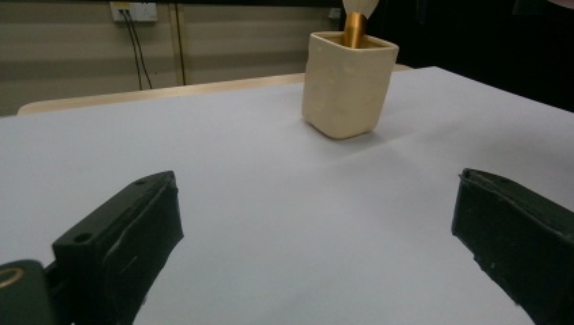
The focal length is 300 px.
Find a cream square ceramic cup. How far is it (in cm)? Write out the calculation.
Location: (347, 72)
Edges: (341, 139), (353, 49)
Apparent size = sqrt((353 - 341)^2 + (139 - 49)^2) = 91 px
Actual size: about 10.1 cm
Distance from the camera = focal length * actual size / apparent size = 300 * 10.1 / 91 = 33.3 cm
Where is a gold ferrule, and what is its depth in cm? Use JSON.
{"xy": [355, 25], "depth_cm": 34.2}
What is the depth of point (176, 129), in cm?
34.7
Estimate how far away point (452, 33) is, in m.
0.980
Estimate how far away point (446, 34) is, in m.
1.002
